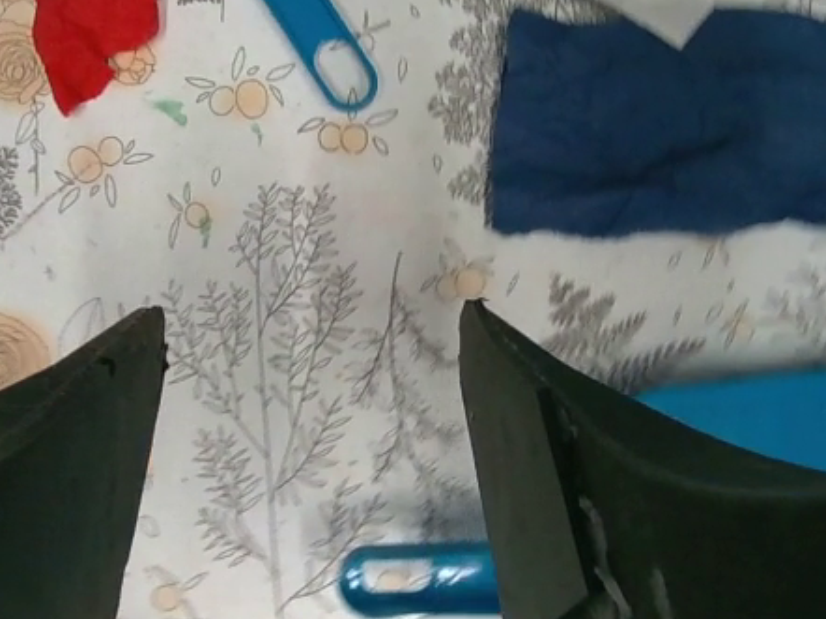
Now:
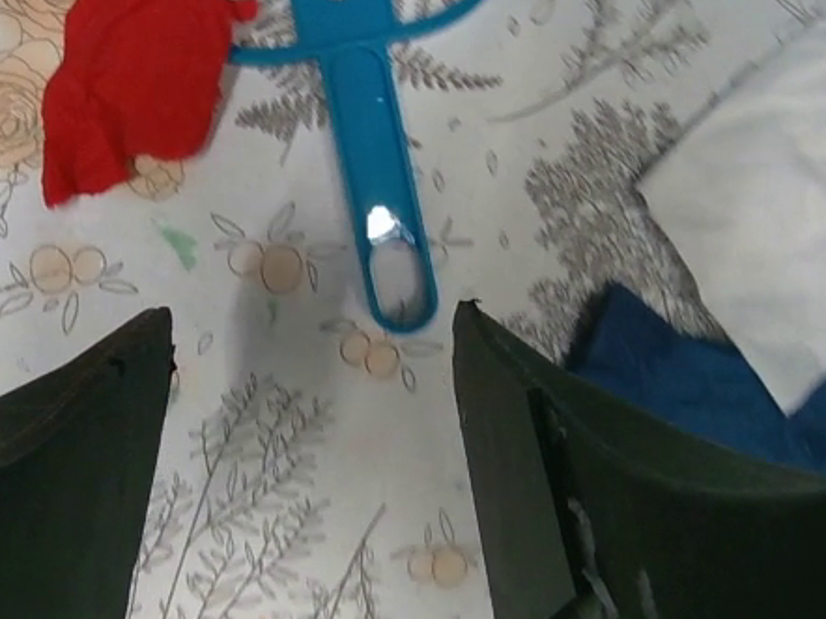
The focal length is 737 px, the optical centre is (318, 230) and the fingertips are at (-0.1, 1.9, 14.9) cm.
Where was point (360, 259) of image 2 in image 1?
[308, 68]
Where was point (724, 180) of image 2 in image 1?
out of view
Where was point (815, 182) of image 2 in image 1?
out of view
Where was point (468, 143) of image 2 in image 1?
out of view
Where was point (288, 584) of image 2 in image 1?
[348, 337]
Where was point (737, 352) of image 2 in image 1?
[629, 19]
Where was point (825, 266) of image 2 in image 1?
out of view
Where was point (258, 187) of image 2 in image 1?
[212, 44]
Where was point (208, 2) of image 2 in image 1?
out of view
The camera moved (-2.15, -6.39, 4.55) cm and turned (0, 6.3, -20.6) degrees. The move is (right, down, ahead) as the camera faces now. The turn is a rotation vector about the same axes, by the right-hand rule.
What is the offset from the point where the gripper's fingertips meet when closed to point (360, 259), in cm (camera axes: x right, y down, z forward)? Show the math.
Match in image 1: (308, 68)
Lens distortion: small
Without the rotation = (308, 68) rotated by (0, -6.3, 20.6) degrees = (286, 60)
Disparity in y = 60 - 259 = -199 px
Pixels from centre = 60 - 230 = -170 px
Depth = (focal length * move down - pixels from centre * move ahead) / disparity = (737 * (-6.39) - (-170) * 4.55) / (-199) = (-4709.43 - (-773.5)) / (-199) = -3935.93 / (-199) = 19.8 cm
Right of the camera = (x - centre x) * depth / focal length = (360 - 318) * 19.8 / 737 = 1.1 cm
Down from the camera = (y - centre y) * depth / focal length = (259 - 230) * 19.8 / 737 = 0.8 cm
Offset = (right, down, depth) - fingertips = (1.1, 0.8, 19.8) - (-0.1, 1.9, 14.9) = (1.2, -1.1, 4.9) cm
Between the fingers? no
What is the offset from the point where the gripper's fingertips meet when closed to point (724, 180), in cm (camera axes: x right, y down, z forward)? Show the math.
Match in image 1: out of view, so can't triangulate
Estimated depth: about 19.4 cm
Right of the camera = (x - centre x) * depth / focal length = (724 - 318) * 19.4 / 737 = 10.7 cm
Down from the camera = (y - centre y) * depth / focal length = (180 - 230) * 19.4 / 737 = -1.3 cm
Offset = (right, down, depth) - fingertips = (10.7, -1.3, 19.4) - (-0.1, 1.9, 14.9) = (10.8, -3.2, 4.5) cm
Between the fingers? no
